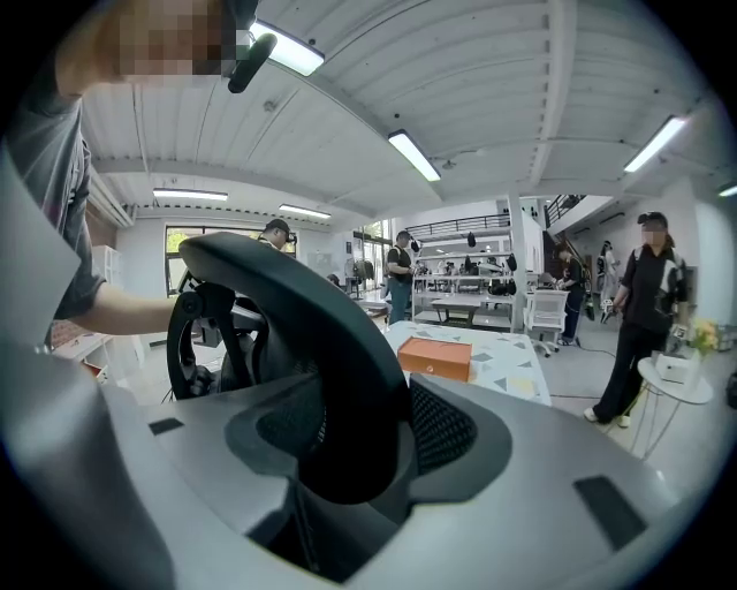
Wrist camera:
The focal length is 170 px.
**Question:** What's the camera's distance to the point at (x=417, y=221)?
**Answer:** 6.34 meters

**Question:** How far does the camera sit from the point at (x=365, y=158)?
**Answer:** 2.28 meters

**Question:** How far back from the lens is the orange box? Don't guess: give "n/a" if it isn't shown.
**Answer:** 0.53 meters

